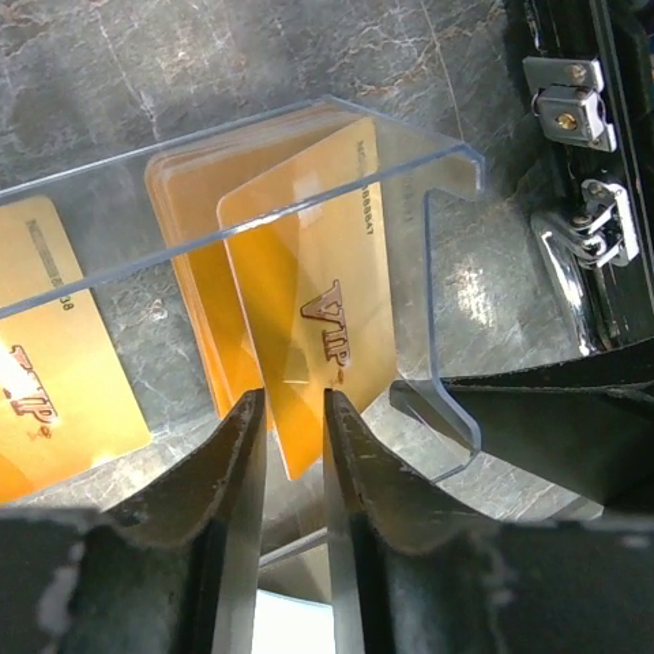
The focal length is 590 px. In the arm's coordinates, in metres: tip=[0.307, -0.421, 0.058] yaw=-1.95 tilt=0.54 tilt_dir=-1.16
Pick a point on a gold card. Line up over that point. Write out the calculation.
Gold card: pixel (14, 391)
Spot straight below the gripper: (292, 399)
Gap right in the picture ≈ -0.067 m
Gap up in the picture ≈ -0.006 m
Picture right, in the arm's axes = (cos(yaw), sin(yaw)) = (cos(-1.95), sin(-1.95)) = (-0.370, -0.929)
Picture up, in the arm's axes = (-sin(yaw), cos(yaw)) = (0.929, -0.370)
Move = gap right · picture right + gap up · picture up = -0.067 · (-0.370, -0.929) + (-0.006) · (0.929, -0.370) = (0.019, 0.064) m
New position = tip + move = (0.307, -0.421) + (0.019, 0.064) = (0.326, -0.357) m
Length of the move = √(0.019² + 0.064²) = 0.067 m
Lined up before the move (within 0.02 m)? 0.067 ≥ 0.02, so no
